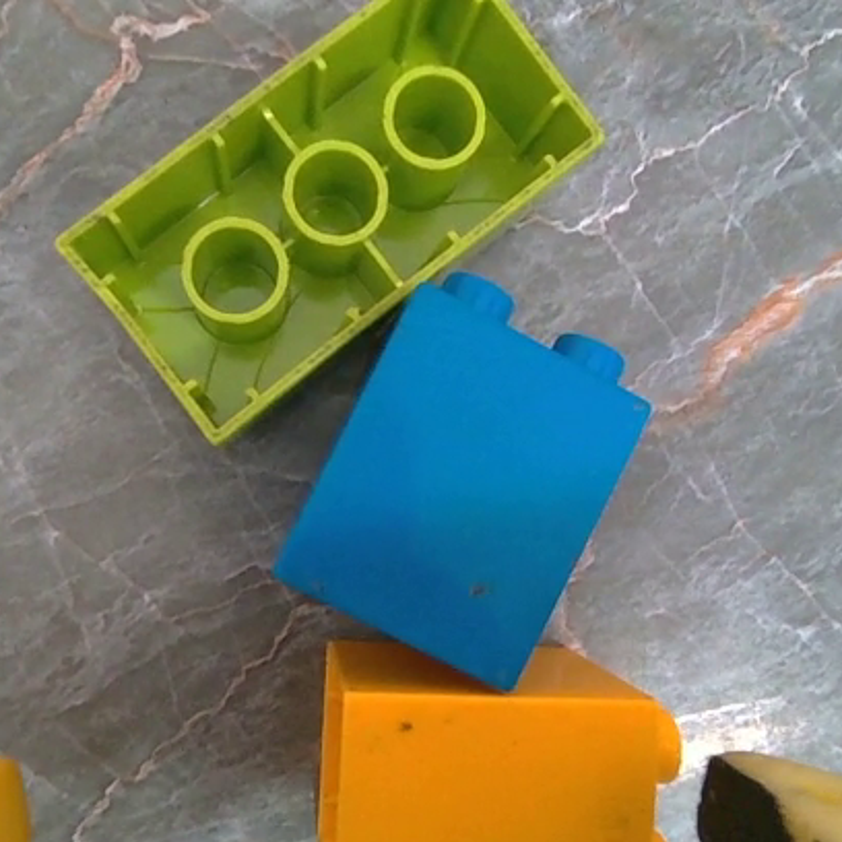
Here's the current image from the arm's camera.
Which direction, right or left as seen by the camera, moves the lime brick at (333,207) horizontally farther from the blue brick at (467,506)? left
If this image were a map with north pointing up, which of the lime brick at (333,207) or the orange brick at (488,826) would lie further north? the lime brick
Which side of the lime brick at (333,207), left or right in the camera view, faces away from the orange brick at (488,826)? left
